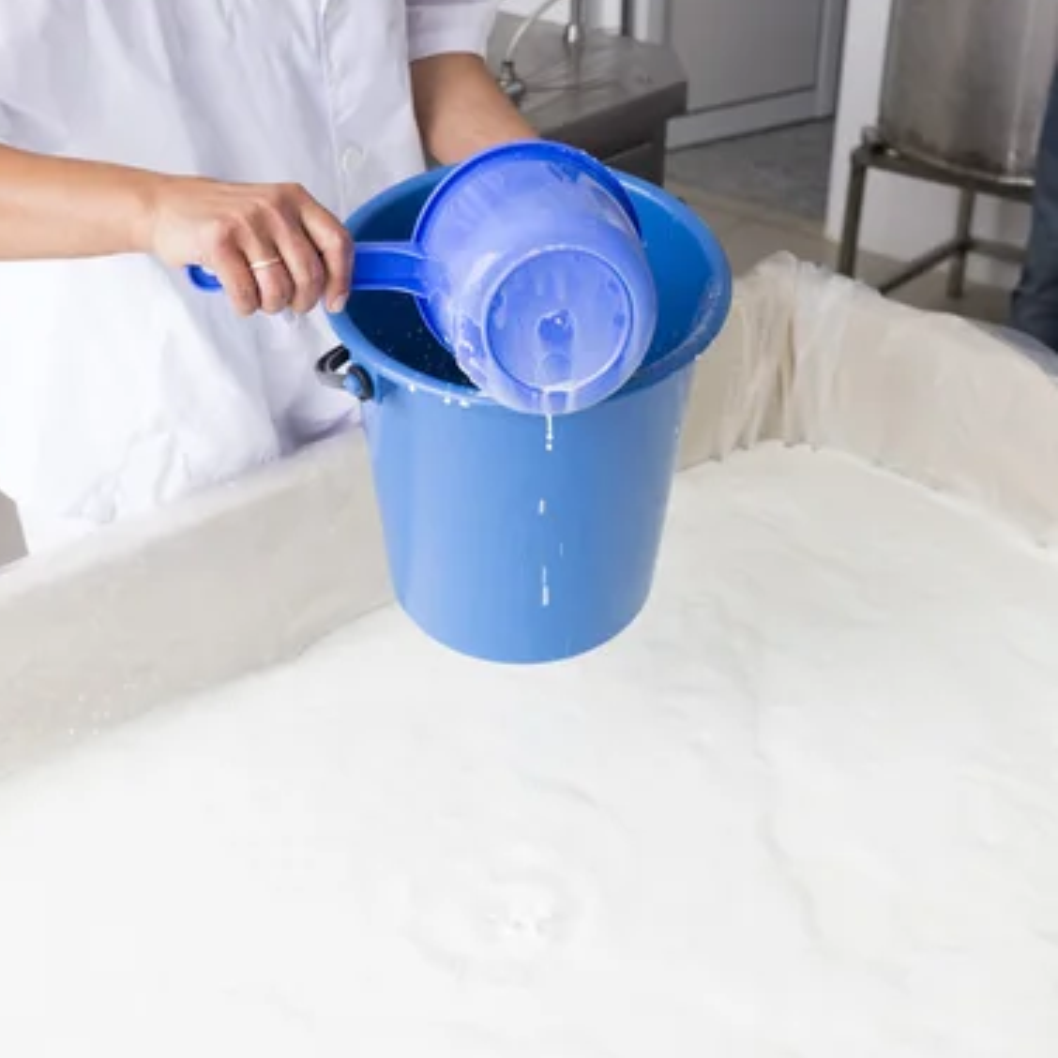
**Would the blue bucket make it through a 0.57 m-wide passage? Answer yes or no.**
yes

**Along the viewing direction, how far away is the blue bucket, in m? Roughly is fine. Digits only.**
1.6

